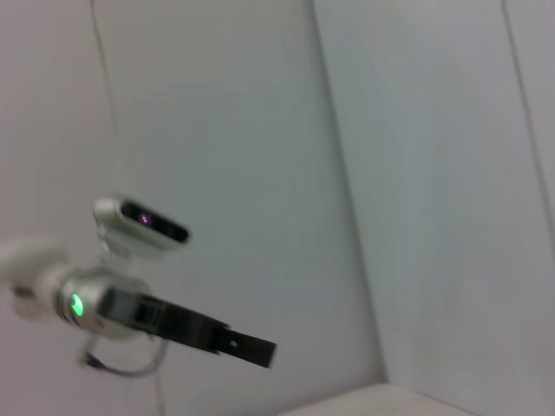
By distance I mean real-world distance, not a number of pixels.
the spot at pixel 163,83 to the spot at pixel 452,107 straight line: 46.9 cm.
the spot at pixel 167,188 ↔ the spot at pixel 355,373 distance: 47.1 cm.
closest between the spot at pixel 452,107 and the spot at pixel 163,83: The spot at pixel 452,107.
